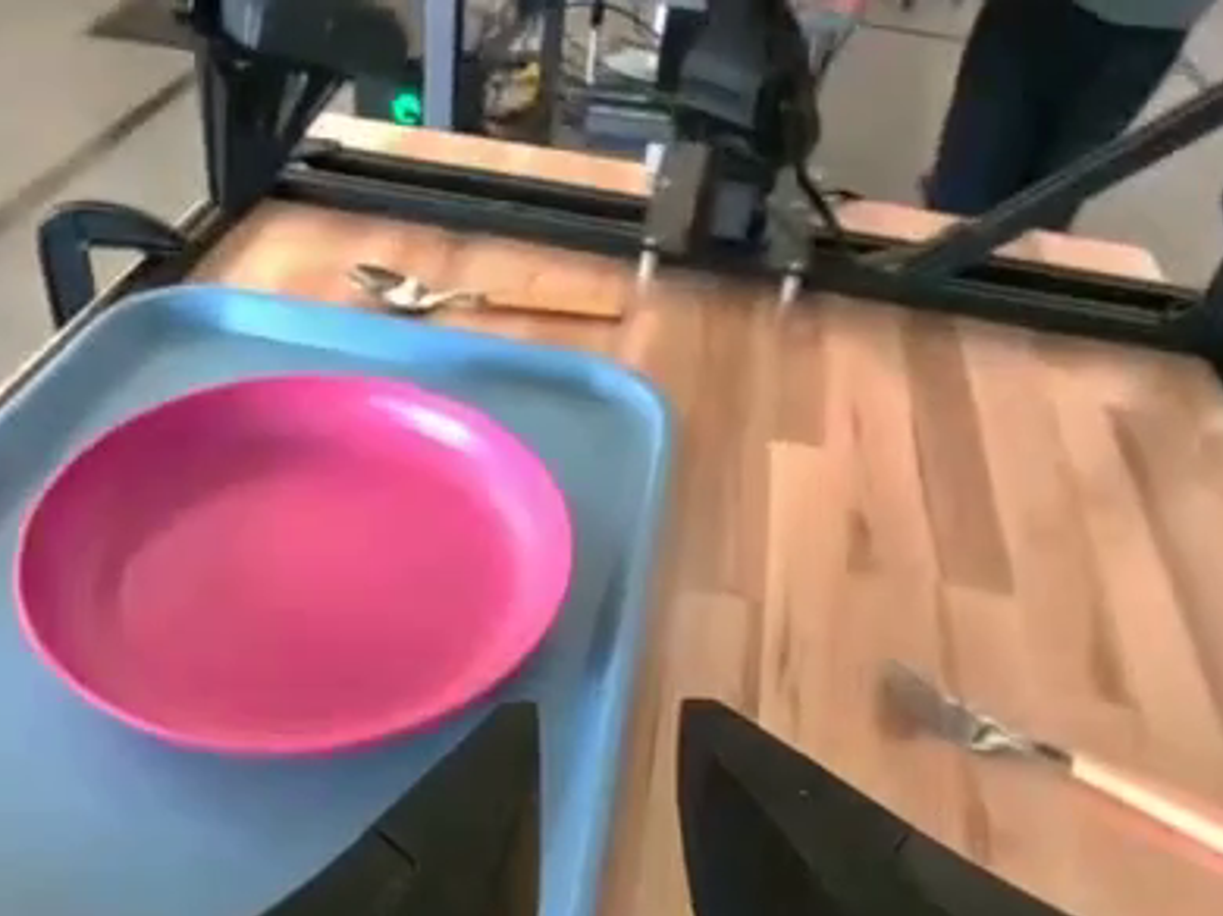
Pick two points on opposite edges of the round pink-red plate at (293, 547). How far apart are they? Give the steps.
Actual size ≈ 24.6 cm
Opposite edges: (17, 566), (569, 566)
Size in the image = 569 - 17 = 552 px
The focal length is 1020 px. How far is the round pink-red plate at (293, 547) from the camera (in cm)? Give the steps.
Depth = focal length × actual size / size in the image = 1020 × 24.6 / 552 = 45.5 cm
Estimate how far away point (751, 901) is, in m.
0.081
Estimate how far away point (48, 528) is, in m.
0.467
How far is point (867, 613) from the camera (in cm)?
52.1
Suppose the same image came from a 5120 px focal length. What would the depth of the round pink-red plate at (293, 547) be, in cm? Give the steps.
Depth = focal length × actual size / size in the image = 5120 × 24.6 / 552 = 228.2 cm
